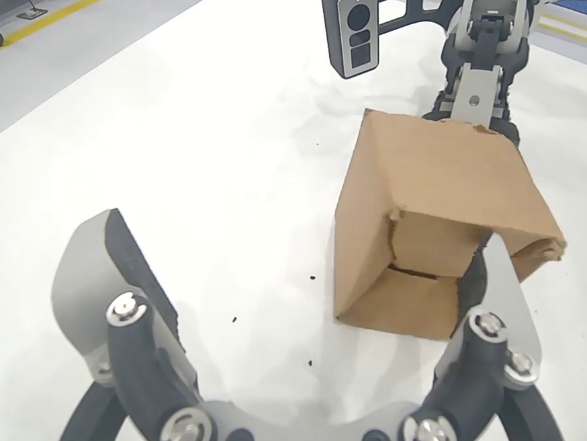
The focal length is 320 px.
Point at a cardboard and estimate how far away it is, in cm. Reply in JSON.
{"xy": [425, 191], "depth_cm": 12.0}
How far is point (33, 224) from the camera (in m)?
0.18
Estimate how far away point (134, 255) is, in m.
0.09
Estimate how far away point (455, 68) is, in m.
0.20
